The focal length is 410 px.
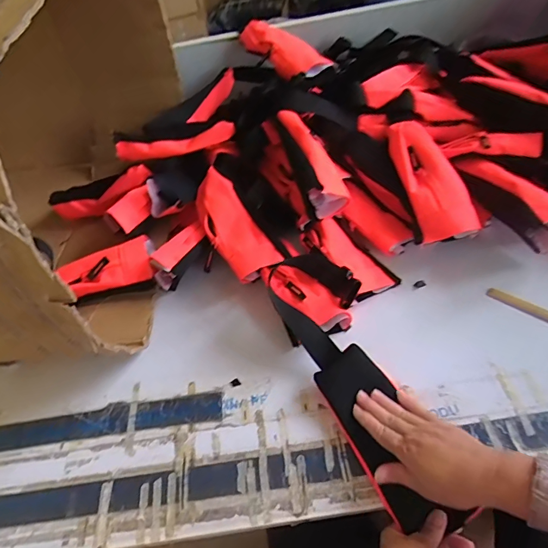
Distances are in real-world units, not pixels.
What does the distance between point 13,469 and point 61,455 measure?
0.063 metres

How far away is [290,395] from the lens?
1.826 feet

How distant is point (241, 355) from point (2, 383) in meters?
0.369

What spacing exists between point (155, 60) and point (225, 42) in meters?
0.164

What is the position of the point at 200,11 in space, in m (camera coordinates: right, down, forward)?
(-0.382, -1.364, 2.138)

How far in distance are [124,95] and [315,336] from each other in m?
0.694

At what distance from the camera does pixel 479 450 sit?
415mm

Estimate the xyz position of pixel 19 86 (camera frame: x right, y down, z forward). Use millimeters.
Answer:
(-577, -426, 935)

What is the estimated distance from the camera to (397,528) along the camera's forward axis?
0.445 m

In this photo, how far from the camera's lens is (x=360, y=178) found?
0.710m

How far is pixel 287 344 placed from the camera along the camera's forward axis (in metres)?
0.593

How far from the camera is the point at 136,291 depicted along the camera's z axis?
665 mm

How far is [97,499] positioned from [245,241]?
39.3 cm

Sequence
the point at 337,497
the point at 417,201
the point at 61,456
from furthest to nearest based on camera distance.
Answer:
the point at 417,201 → the point at 61,456 → the point at 337,497

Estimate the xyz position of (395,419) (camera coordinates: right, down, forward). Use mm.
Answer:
(143, 172, 484)

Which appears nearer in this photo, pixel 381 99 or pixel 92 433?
pixel 92 433

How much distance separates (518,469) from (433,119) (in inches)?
22.04

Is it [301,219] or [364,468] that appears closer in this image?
[364,468]

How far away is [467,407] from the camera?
51.9 centimetres

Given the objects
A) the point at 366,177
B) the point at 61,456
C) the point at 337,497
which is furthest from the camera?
the point at 366,177

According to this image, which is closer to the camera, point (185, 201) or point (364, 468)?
point (364, 468)

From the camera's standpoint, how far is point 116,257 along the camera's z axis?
0.655m

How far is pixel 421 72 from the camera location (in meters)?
0.738
